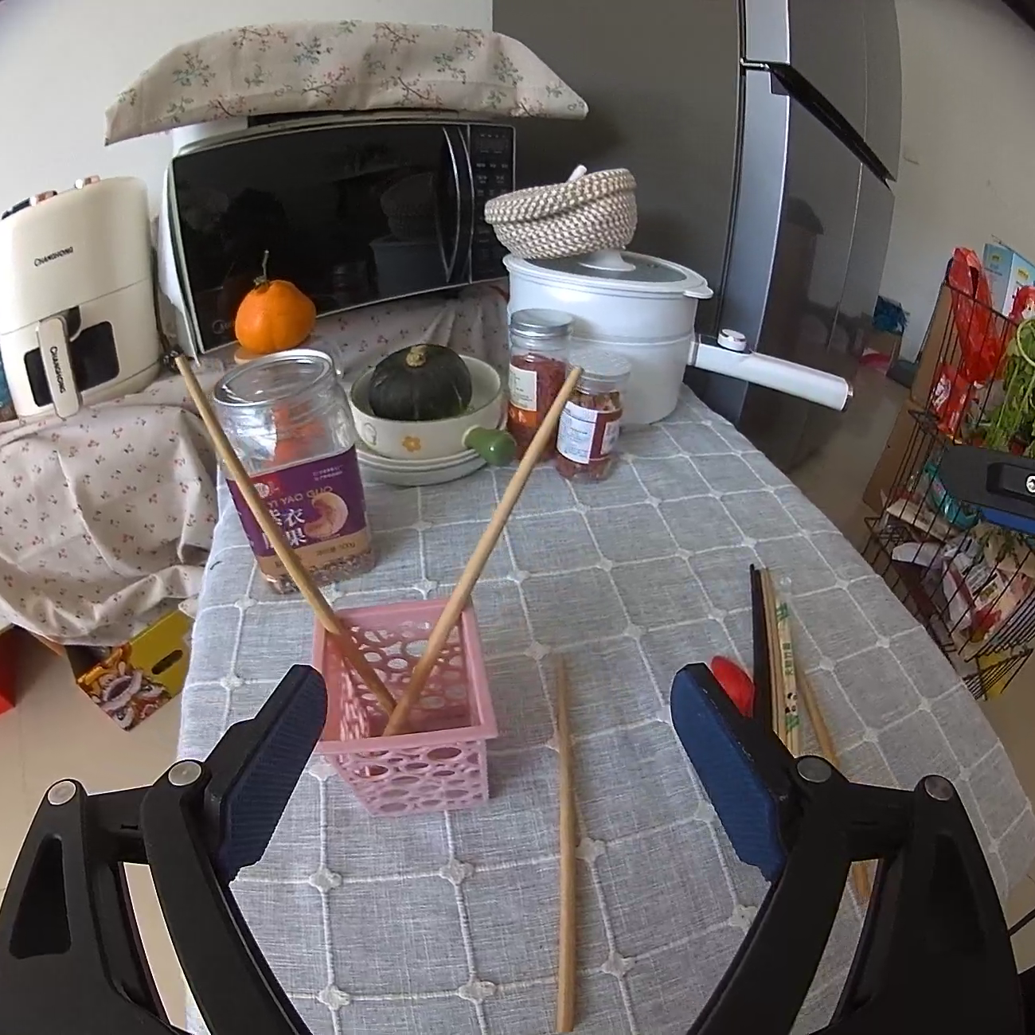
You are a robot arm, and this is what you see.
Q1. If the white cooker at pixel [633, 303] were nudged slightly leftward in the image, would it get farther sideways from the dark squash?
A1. No.

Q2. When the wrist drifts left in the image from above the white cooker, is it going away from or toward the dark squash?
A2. Toward.

